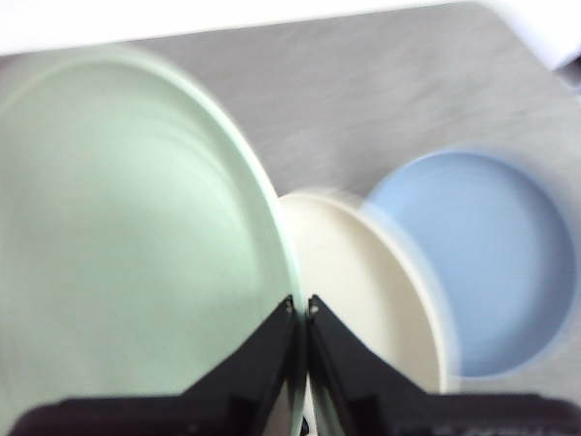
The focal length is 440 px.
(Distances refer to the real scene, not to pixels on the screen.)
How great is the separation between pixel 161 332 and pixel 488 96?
0.688m

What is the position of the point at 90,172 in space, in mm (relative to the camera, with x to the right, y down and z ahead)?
(-75, -17, 170)

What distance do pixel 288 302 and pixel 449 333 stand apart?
1.058ft

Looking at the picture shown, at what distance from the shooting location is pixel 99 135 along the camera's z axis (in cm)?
16.4

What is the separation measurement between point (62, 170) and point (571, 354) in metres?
0.548

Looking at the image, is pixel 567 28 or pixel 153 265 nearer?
pixel 153 265

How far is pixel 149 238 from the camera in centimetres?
16.5

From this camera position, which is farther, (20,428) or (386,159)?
(386,159)

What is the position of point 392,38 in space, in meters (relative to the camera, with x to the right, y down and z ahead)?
(0.164, -0.288, 0.712)

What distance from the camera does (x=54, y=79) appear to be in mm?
163

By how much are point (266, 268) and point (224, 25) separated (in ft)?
1.814

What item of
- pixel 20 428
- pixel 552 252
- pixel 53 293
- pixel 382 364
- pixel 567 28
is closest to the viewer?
pixel 20 428

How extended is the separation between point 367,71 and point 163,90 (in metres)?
0.555

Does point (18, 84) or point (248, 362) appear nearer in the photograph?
point (248, 362)

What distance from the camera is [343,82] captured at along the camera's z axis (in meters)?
0.630

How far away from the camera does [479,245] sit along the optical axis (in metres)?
0.389

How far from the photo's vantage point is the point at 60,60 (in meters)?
0.160

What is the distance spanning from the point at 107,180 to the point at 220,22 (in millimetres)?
507

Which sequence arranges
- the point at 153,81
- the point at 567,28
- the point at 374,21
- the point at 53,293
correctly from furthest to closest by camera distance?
1. the point at 567,28
2. the point at 374,21
3. the point at 53,293
4. the point at 153,81

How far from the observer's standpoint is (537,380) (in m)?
0.470

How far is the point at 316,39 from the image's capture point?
26.05 inches

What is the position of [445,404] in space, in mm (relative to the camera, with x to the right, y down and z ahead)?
(20, 24, 55)

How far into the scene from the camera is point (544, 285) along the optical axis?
1.156ft
